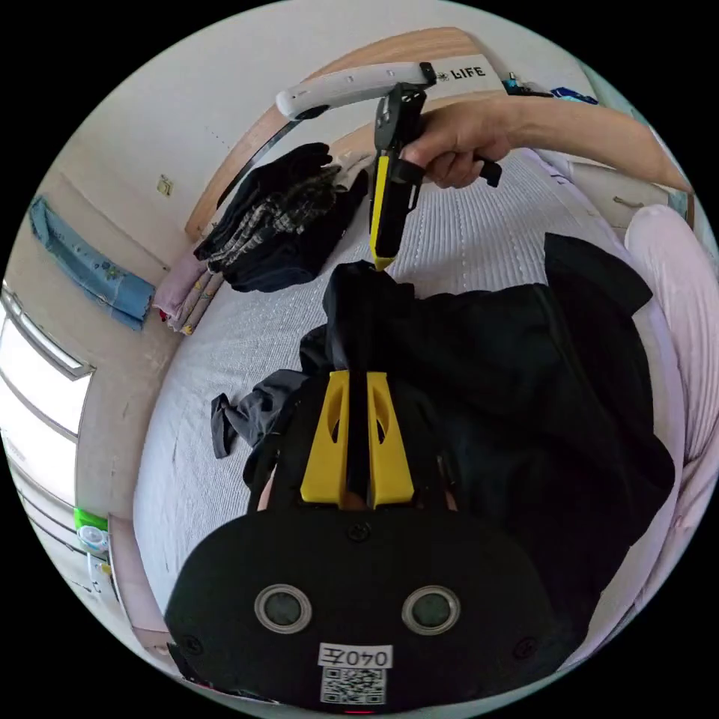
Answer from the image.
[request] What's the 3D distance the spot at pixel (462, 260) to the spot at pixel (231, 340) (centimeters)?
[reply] About 62.8 centimeters.
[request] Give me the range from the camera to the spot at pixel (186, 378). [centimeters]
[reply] It's 75.2 centimeters away.
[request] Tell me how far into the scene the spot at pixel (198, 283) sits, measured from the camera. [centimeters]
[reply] It's 106.5 centimeters away.
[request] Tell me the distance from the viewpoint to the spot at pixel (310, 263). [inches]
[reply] Estimated at 16.2 inches.
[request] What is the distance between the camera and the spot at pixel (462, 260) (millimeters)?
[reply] 245 millimeters.
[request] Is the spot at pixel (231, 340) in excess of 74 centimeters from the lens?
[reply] No.
